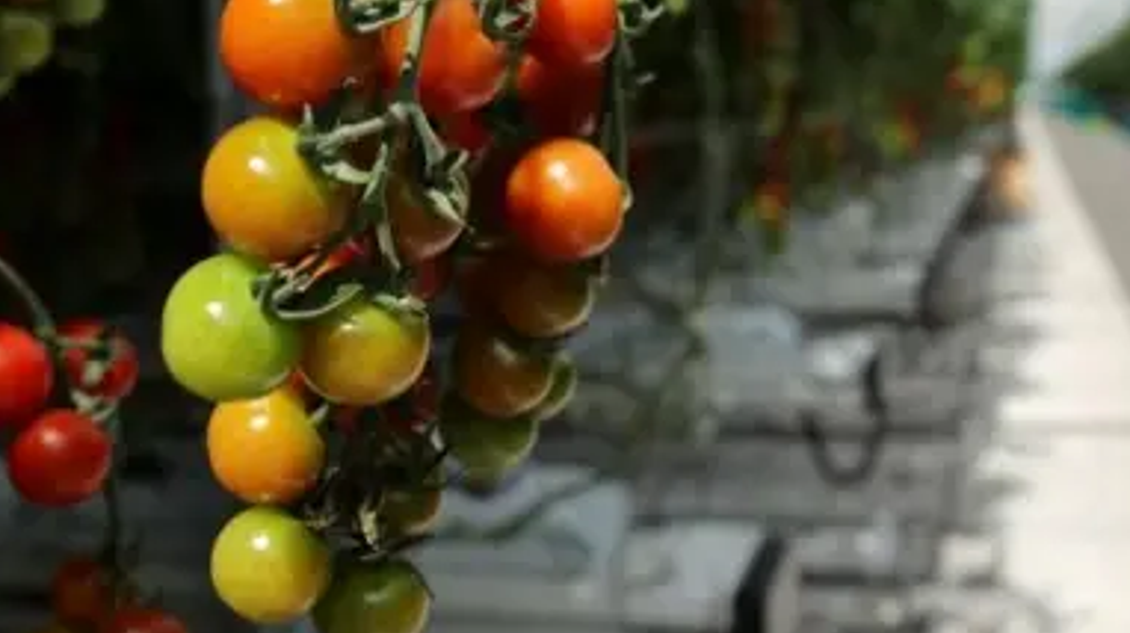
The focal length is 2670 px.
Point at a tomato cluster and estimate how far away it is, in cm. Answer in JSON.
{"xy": [403, 184], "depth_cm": 51.2}
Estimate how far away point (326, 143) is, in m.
0.492
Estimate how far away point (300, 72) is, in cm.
49.9
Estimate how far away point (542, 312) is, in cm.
58.7
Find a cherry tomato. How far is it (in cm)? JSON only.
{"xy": [288, 36], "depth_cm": 49.6}
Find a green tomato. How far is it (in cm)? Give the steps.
Position in the image: (226, 332)
Edges: (190, 270), (258, 394)
Size in the image = √((258 − 190)² + (394 − 270)²) = 141 px
Physical size ≈ 2.7 cm
Distance = focal length × physical size ÷ size in the image = 2670 × 2.7 ÷ 141 = 51.1 cm
